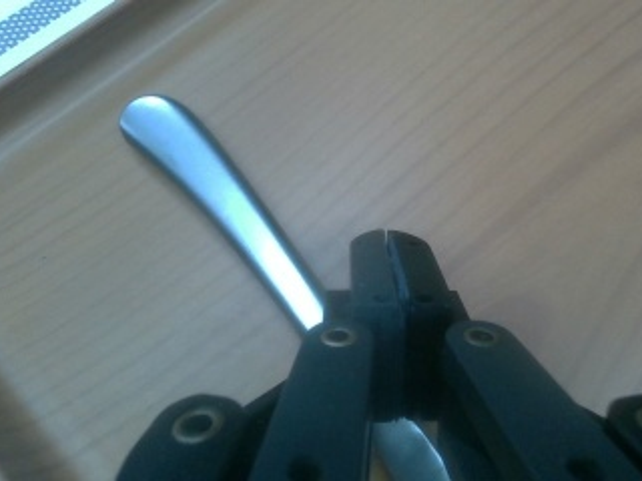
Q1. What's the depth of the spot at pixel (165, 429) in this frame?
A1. I'd estimate 54 mm.

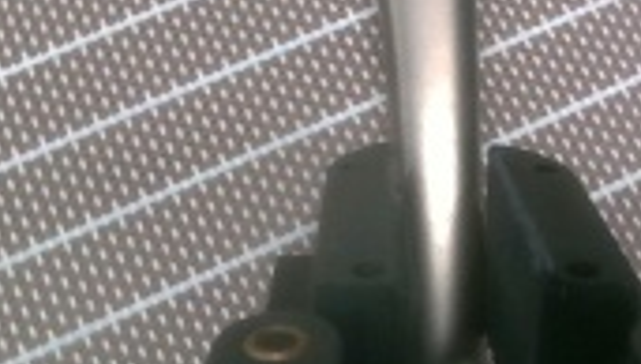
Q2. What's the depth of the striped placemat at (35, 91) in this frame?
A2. I'd estimate 115 mm.

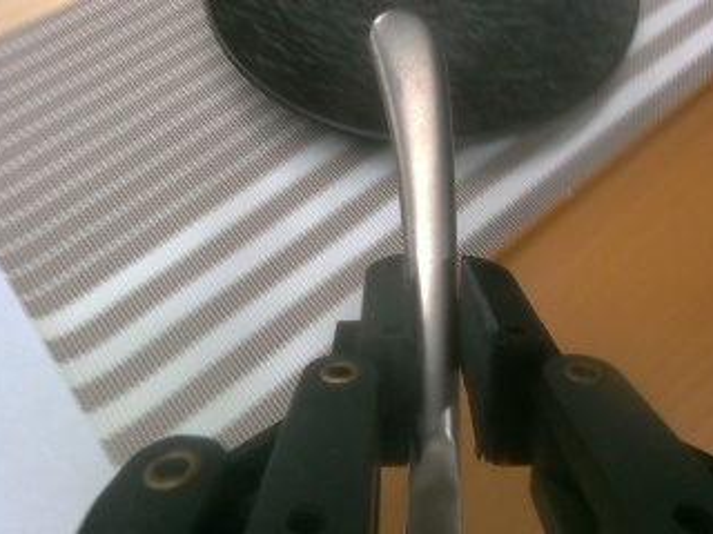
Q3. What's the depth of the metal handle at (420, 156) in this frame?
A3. I'd estimate 98 mm.

